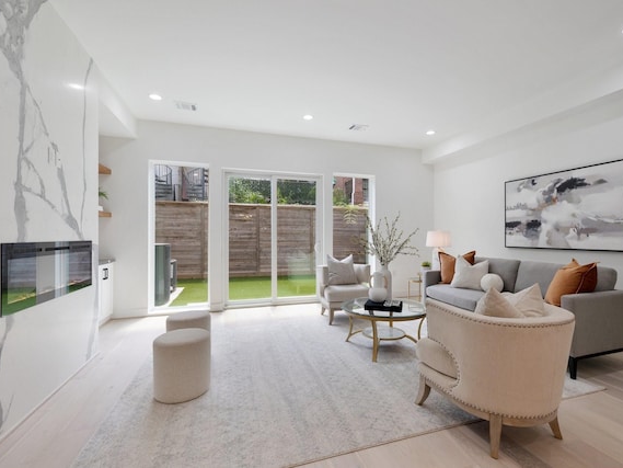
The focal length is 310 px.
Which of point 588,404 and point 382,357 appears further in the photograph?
point 382,357

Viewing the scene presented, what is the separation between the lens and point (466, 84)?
3.39 m

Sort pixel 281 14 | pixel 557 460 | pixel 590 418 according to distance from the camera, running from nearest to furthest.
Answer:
pixel 557 460
pixel 590 418
pixel 281 14

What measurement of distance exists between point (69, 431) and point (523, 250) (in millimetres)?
5010

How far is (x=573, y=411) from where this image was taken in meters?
2.01

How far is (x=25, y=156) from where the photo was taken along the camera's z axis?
2.09 m

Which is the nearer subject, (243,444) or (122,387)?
(243,444)

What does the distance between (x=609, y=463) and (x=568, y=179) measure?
10.2 feet

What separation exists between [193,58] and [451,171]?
4.49 meters

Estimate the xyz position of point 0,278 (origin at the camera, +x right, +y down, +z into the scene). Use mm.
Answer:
(-1806, 261, 1872)

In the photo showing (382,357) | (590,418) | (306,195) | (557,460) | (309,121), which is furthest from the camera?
(306,195)

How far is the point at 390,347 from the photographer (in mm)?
3214

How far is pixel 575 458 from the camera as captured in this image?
5.20ft

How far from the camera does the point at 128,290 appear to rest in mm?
4497

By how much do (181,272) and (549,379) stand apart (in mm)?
4830

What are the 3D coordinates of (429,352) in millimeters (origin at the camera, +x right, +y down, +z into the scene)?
(774, 770, 1981)

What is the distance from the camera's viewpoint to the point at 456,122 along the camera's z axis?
449 cm

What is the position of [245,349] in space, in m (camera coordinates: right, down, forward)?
(-0.67, 1.19, 3.24)

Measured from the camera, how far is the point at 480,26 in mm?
2444

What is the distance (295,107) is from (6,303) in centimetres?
338

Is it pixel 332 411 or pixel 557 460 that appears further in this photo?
pixel 332 411

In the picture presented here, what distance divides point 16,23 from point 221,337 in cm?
310

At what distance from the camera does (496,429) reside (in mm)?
1608
